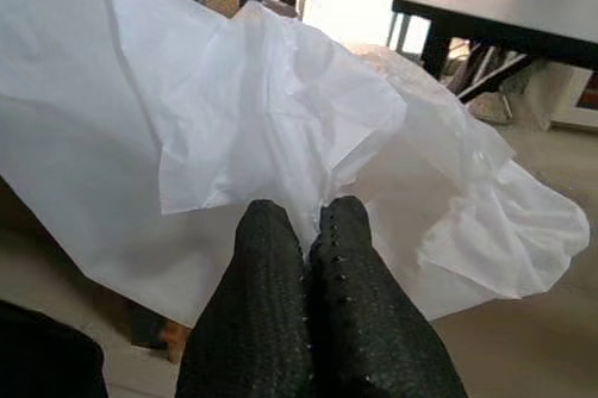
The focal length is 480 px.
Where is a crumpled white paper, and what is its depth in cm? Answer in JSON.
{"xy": [181, 118], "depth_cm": 10.5}
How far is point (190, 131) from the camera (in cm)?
10.5
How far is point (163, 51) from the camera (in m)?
0.112
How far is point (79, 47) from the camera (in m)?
0.111
